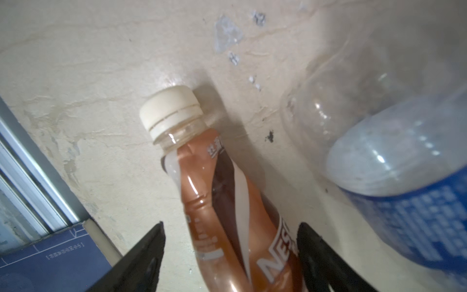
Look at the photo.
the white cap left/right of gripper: Left.
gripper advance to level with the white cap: 0.017m.
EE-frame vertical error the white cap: Up 0.067m.
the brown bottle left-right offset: Right 0.007m.
